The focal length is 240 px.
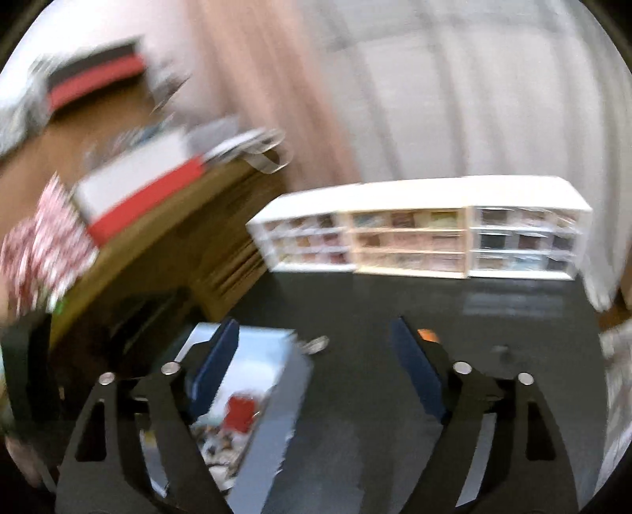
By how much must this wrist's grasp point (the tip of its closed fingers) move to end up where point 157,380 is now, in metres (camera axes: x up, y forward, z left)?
(-0.007, -0.067, 0.055)

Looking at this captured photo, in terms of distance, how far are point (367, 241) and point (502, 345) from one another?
0.793 feet

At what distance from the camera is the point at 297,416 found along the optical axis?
8.66 inches

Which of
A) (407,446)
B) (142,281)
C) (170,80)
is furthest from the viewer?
(170,80)

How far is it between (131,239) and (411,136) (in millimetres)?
790

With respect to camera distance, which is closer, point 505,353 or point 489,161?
point 505,353

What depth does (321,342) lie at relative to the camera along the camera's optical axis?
0.29 metres

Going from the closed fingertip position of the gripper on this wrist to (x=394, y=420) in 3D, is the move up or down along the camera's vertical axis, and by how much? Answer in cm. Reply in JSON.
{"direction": "down", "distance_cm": 12.2}

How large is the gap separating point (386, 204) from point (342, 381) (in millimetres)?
229

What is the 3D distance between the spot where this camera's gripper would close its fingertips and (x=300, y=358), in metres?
0.14

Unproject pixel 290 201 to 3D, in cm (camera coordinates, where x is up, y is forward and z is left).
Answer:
(10.0, 44.7, 4.9)

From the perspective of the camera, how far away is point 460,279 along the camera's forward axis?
30.4cm

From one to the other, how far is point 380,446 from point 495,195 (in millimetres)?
308

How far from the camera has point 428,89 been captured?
21.88 inches

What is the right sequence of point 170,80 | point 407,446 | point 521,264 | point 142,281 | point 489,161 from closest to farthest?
1. point 407,446
2. point 521,264
3. point 142,281
4. point 170,80
5. point 489,161

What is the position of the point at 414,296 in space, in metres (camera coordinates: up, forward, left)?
(-0.057, 0.314, -0.135)

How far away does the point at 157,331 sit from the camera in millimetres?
430

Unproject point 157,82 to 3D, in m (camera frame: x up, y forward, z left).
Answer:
(0.448, 0.409, 0.415)

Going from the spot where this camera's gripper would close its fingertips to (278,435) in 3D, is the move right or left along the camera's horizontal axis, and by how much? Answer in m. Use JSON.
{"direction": "left", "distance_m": 0.037}

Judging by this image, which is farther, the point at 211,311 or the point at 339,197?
the point at 211,311

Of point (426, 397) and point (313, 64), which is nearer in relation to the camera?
point (426, 397)

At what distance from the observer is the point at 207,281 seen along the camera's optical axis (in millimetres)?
509

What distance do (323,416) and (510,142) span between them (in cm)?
84.4

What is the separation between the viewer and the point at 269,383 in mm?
265

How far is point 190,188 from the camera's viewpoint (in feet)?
1.31

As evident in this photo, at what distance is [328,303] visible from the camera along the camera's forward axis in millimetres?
362

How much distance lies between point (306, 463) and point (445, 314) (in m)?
0.23
